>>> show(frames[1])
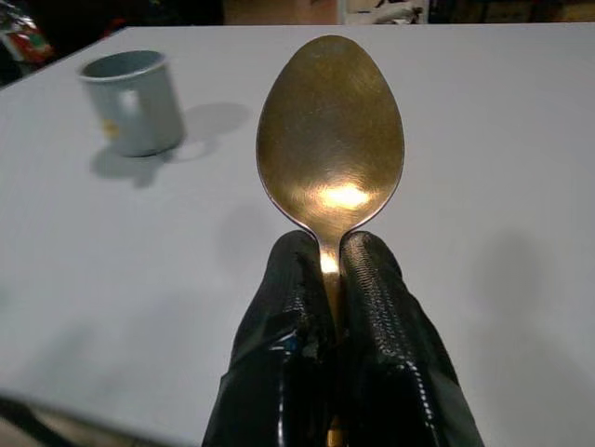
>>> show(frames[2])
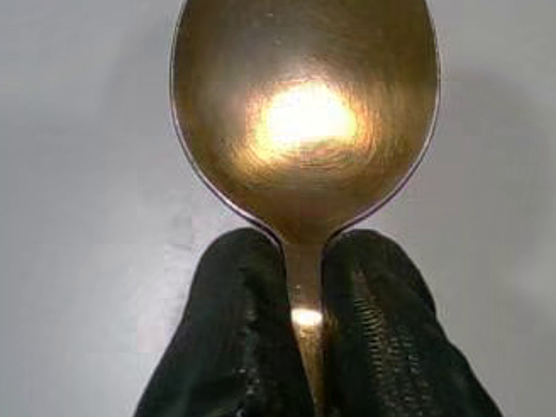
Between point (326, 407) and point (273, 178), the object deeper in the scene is point (273, 178).
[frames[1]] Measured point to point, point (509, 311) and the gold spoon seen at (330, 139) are 15.6 cm apart.
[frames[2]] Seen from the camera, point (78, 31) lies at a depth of 19.6 cm.
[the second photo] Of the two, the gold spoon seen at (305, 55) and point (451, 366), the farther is the gold spoon seen at (305, 55).
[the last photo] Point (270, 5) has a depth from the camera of 11.5 cm.
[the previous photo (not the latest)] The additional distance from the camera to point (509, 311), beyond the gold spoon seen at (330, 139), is 8.8 cm.
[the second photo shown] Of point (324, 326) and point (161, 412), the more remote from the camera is point (324, 326).
